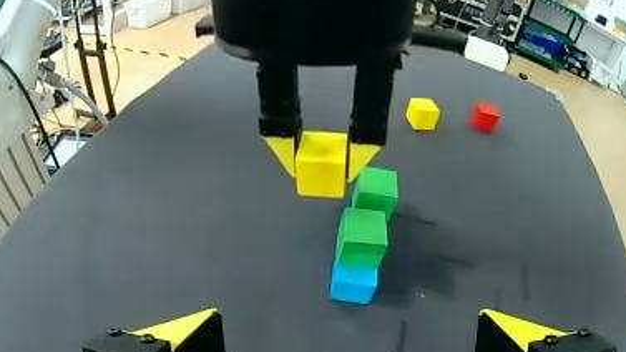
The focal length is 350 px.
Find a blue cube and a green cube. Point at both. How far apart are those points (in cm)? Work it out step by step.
Blue cube: pixel (354, 286), depth ≈ 24.4 cm
Green cube: pixel (364, 228), depth ≈ 23.8 cm
Offset across the image ≈ 4.3 cm
Depth offset = 24.4 − 23.8 = 0.6 cm
Total distance = √(offset across the image² + depth offset²) = √(4.3² + 0.6²) = 4.3 cm
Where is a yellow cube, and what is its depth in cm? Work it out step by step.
Position in the image: (324, 150)
Opposite edges: (321, 132), (321, 196)
Span in the image = 196 − 132 = 64 px
True span ≈ 4.2 cm
Distance from the camera = focal length × true span ÷ span in the image = 350 × 4.2 ÷ 64 = 23.0 cm
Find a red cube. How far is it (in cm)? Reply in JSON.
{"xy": [487, 117], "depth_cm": 46.7}
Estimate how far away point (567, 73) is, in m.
3.339
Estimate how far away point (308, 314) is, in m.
0.245
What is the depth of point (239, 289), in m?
0.247
